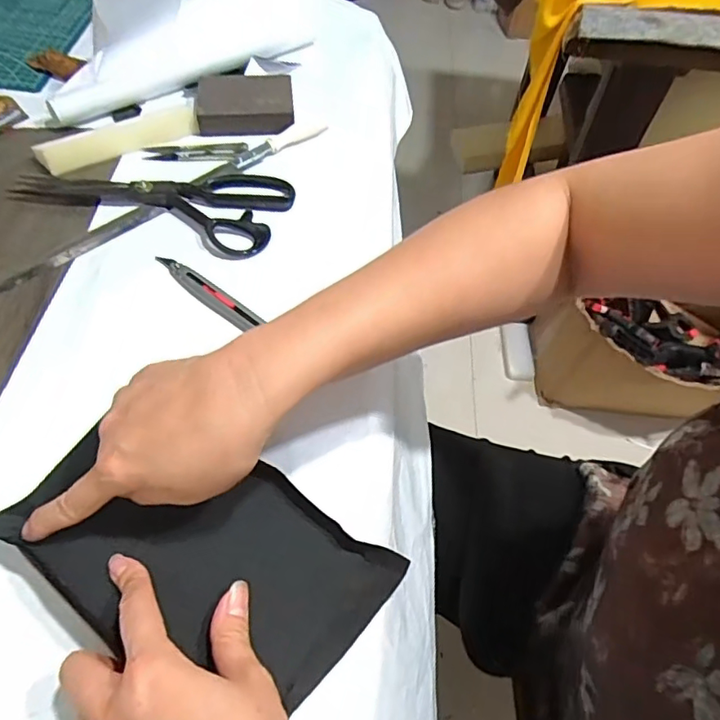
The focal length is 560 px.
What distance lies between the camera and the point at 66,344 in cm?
43.5

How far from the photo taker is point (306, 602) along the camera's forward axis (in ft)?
1.04

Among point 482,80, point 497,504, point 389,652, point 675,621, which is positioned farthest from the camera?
point 482,80

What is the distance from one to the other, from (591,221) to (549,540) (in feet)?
0.95

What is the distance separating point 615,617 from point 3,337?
0.45 meters

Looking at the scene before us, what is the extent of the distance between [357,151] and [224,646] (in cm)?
54.5

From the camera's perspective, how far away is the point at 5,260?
47.5cm

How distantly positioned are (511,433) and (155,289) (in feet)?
3.21

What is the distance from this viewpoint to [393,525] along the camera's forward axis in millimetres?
391

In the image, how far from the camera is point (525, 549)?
0.47 metres

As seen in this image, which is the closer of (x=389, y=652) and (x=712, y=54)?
(x=389, y=652)

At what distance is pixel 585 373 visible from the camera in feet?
3.81

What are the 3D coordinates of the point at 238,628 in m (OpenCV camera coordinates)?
(-0.064, 0.142, 0.296)

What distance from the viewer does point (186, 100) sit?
611mm

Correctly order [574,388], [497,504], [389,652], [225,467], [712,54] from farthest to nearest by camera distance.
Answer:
[574,388], [712,54], [497,504], [389,652], [225,467]

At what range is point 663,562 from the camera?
234 millimetres

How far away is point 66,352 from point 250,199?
0.21 meters

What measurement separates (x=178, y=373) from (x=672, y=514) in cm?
24.8

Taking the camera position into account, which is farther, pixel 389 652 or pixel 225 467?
pixel 389 652

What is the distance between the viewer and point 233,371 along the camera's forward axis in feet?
0.93

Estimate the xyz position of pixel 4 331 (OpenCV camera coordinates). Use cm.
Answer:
(-27.7, -2.3, 43.4)

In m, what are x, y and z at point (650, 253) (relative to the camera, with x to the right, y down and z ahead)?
(0.146, -0.054, 0.282)

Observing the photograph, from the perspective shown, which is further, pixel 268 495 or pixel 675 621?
pixel 268 495
